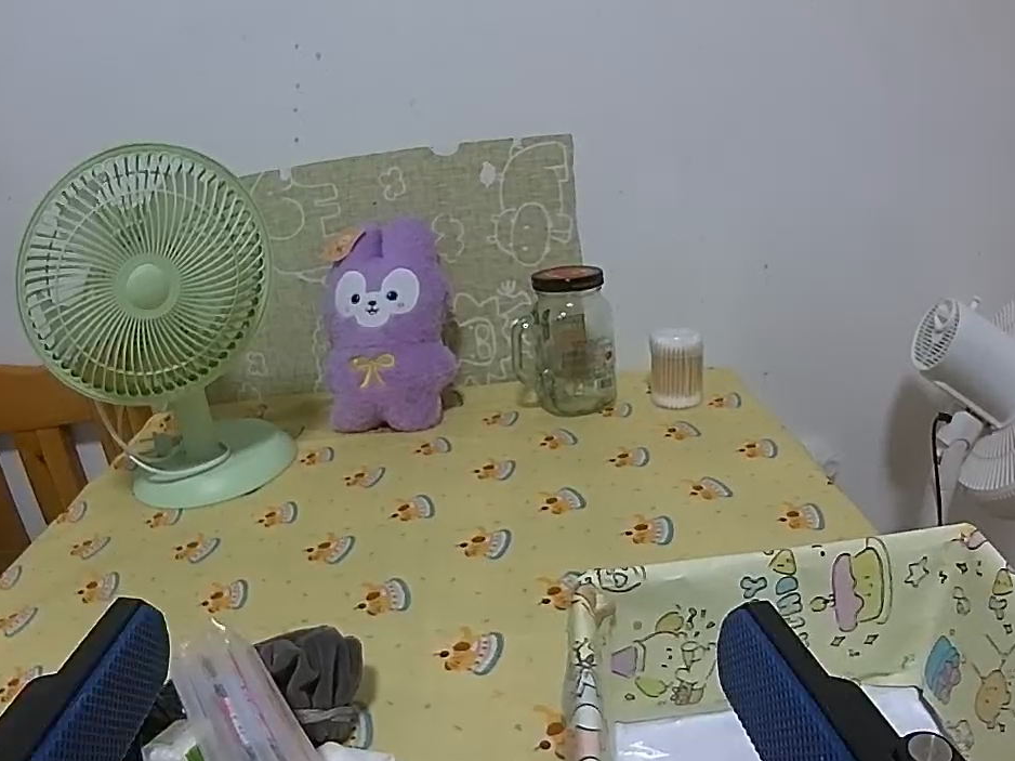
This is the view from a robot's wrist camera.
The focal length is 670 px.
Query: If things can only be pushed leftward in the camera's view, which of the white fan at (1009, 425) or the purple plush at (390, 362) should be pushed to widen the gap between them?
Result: the purple plush
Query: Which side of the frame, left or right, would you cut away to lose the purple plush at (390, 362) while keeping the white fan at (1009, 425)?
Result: left
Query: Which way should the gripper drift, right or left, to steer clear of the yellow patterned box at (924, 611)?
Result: left
